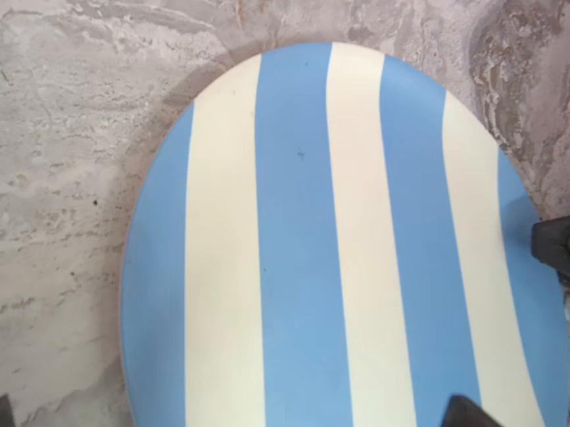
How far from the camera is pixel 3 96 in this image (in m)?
0.138

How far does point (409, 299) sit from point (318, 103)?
0.275ft

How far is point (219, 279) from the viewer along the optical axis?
0.156 meters

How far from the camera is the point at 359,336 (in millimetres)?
177

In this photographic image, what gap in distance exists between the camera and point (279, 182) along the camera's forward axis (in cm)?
17.5

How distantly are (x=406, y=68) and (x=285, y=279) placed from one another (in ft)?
0.378

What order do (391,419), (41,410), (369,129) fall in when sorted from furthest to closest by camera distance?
1. (369,129)
2. (391,419)
3. (41,410)

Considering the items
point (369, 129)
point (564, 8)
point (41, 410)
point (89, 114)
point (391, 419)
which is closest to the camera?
point (41, 410)

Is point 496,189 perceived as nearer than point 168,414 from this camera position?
No

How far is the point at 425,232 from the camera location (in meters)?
0.204

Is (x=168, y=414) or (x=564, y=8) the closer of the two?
(x=168, y=414)

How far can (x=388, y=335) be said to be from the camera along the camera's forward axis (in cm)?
18.3

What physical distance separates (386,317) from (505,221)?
8.5cm

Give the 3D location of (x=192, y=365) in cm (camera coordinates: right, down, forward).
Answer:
(-3.0, 4.5, 14.5)

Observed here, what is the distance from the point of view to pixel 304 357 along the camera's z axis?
0.539 ft

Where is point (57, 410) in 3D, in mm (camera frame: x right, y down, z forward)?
(-70, 56, 133)

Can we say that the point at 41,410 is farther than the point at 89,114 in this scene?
No

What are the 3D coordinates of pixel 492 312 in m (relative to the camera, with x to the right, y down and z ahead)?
(0.089, 0.039, 0.213)

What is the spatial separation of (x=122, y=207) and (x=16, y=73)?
0.058 m

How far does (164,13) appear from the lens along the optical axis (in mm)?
172

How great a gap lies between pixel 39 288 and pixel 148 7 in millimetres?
110

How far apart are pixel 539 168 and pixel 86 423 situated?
25.2 cm

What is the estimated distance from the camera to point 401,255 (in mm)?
195
